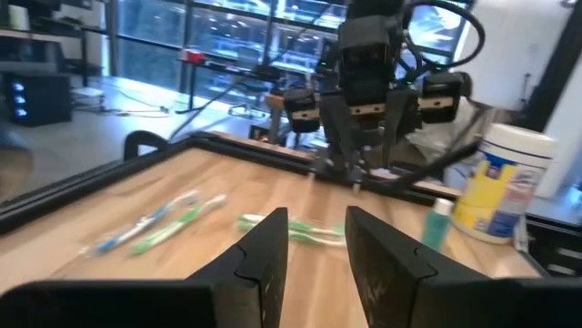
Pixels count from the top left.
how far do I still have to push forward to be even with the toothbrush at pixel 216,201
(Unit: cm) 35.3
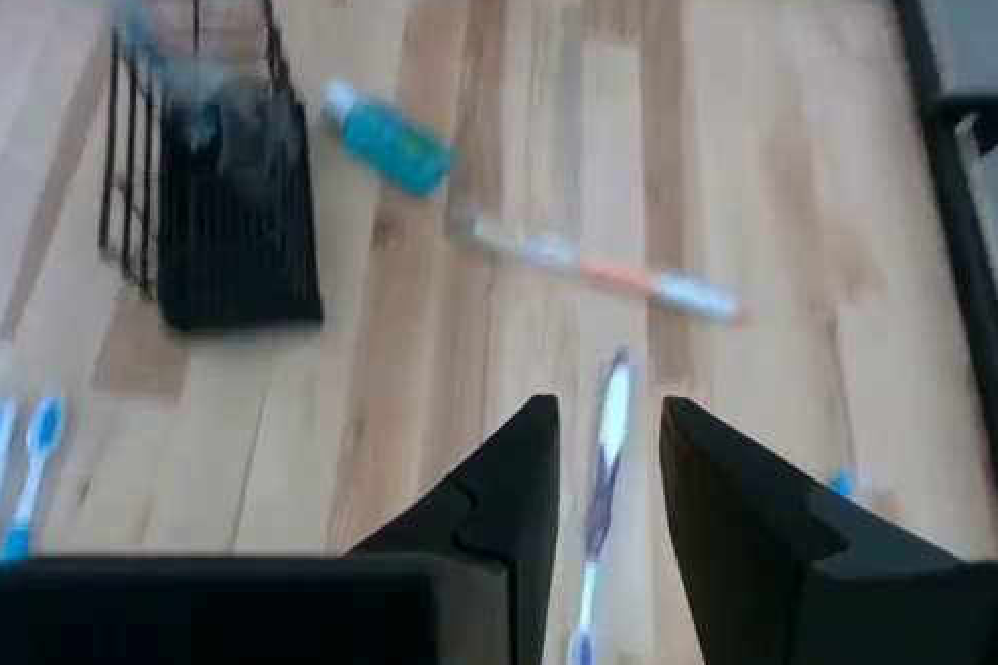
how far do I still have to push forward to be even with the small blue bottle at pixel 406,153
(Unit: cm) 32.3
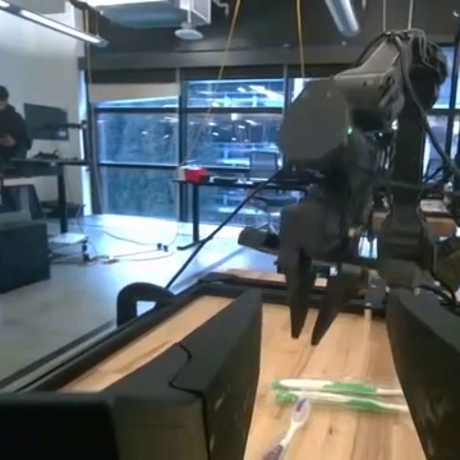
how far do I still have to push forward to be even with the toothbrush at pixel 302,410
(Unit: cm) 24.7
